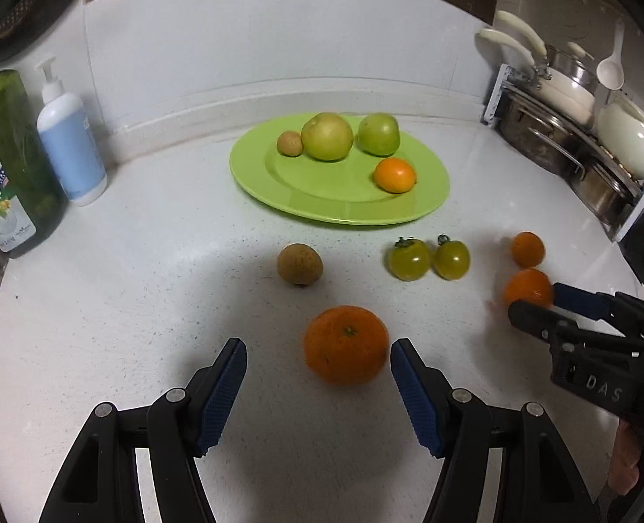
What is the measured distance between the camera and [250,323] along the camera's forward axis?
154 millimetres

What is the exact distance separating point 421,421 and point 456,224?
0.203m

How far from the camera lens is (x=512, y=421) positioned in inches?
2.32

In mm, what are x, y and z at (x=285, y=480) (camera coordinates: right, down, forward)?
(-18, 107, 99)

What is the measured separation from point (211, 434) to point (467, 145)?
48.2 centimetres

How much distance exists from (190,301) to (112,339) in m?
0.065

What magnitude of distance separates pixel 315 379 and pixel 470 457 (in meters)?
0.100

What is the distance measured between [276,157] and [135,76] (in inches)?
8.82

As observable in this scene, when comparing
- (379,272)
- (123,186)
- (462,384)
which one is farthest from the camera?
(123,186)

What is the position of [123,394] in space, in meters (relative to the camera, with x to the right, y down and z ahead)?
(-0.119, 0.078, 0.113)

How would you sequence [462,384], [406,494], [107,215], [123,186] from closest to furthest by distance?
[406,494]
[462,384]
[107,215]
[123,186]

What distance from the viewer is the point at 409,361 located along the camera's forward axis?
93 mm

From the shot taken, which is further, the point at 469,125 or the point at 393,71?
the point at 469,125

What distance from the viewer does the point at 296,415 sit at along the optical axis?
0.400 ft

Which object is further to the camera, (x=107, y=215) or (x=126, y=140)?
(x=126, y=140)

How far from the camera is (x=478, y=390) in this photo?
13.3 centimetres

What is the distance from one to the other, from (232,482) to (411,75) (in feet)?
1.822

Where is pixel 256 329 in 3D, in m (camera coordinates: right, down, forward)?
(-0.039, 0.040, 0.152)

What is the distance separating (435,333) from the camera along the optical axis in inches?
6.21

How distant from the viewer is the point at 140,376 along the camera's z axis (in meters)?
0.123

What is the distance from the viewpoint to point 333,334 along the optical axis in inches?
4.67

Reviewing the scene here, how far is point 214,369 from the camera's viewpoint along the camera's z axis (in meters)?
0.086

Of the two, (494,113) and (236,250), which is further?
(494,113)
